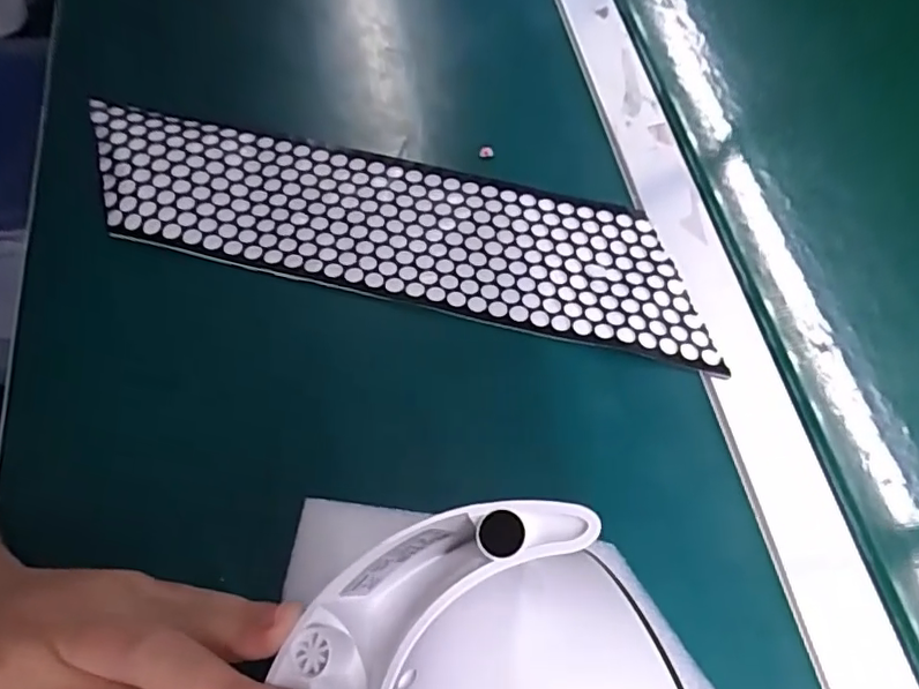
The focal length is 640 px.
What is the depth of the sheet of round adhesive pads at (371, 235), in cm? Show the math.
Endpoints: (97, 162), (690, 297)
Real span ≈ 34.3 cm
Span in pixels = √((690 - 97)² + (297 - 162)²) = 608 px
Depth = focal length · real span / span in pixels = 640 · 34.3 / 608 = 36.1 cm
